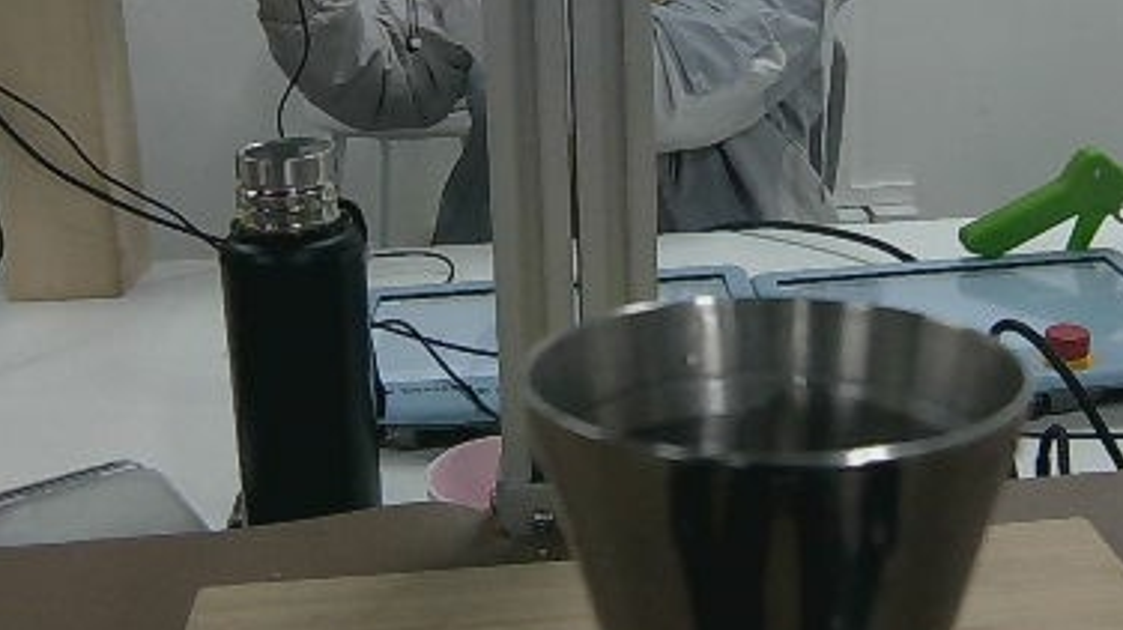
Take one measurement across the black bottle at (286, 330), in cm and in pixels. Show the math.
Real size ≈ 6.8 cm
Edges: (228, 334), (368, 325)
Apparent size = √((368 − 228)² + (334 − 325)²) = 140 px
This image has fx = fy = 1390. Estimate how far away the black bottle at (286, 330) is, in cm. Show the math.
Distance from the camera = focal length × real size ÷ apparent size = 1390 × 6.8 ÷ 140 = 67.5 cm
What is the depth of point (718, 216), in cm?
131.2
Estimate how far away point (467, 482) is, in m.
0.664
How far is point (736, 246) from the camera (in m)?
1.186
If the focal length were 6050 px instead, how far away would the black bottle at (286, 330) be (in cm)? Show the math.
Distance from the camera = focal length × real size ÷ apparent size = 6050 × 6.8 ÷ 140 = 293.9 cm
